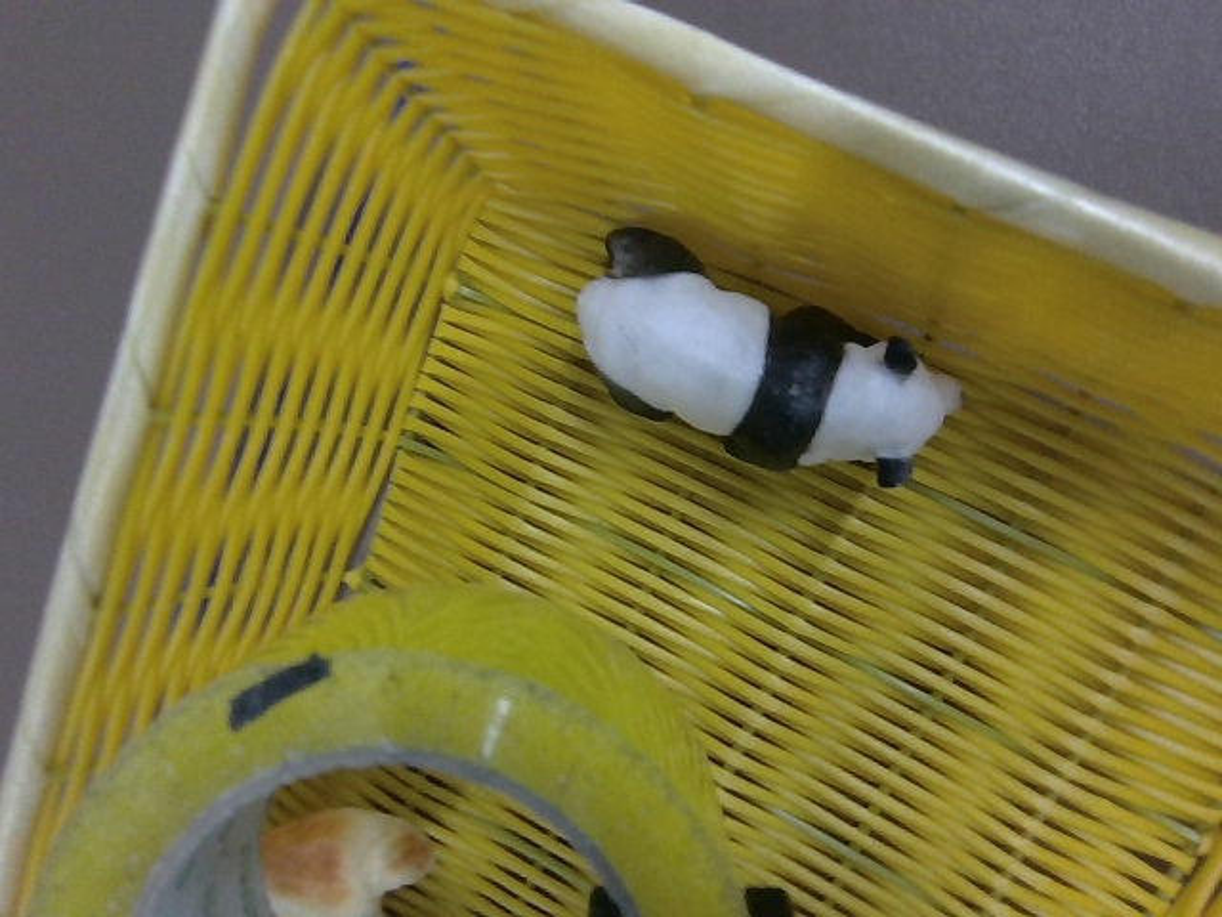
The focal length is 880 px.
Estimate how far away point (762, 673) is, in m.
0.221
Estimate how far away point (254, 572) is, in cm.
21.8
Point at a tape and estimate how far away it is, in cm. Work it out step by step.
Pixel: (485, 686)
Endpoints: (125, 751), (699, 751)
Size in pixels = 699 - 125 = 574 px
Real size ~ 7.3 cm
Distance = focal length * real size / size in pixels = 880 * 7.3 / 574 = 11.2 cm
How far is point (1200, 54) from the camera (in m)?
0.195
